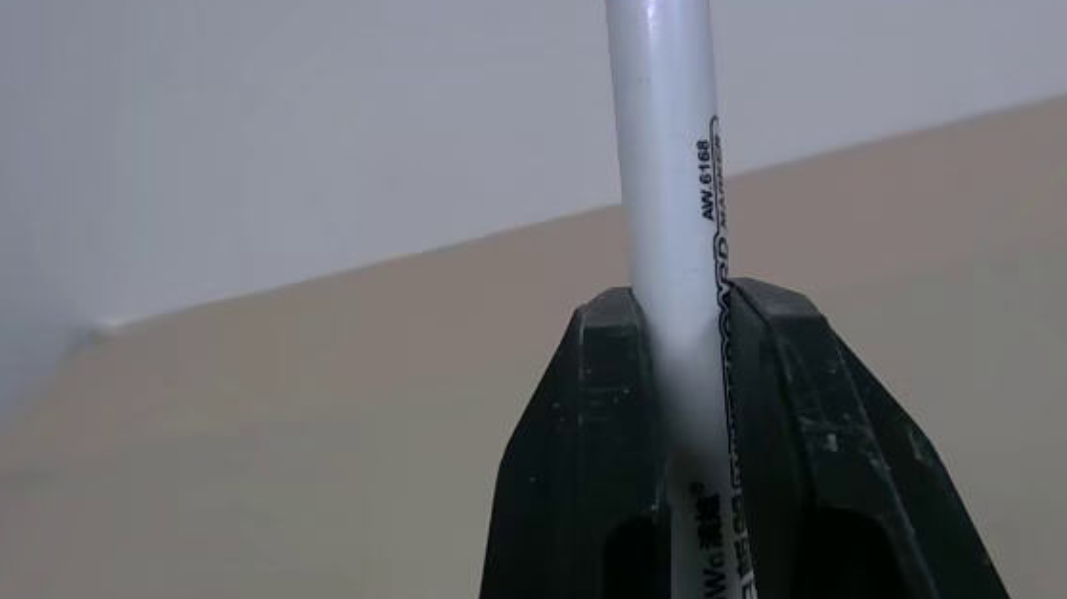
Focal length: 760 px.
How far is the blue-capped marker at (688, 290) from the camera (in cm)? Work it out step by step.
Physical size ≈ 1.2 cm
Edges: (633, 295), (730, 287)
Size in pixels = √((730 - 633)² + (295 - 287)²) = 97 px
Distance = focal length × physical size / size in pixels = 760 × 1.2 / 97 = 9.4 cm
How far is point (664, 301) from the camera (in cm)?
9.1
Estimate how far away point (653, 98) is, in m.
0.092
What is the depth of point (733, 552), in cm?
9.0
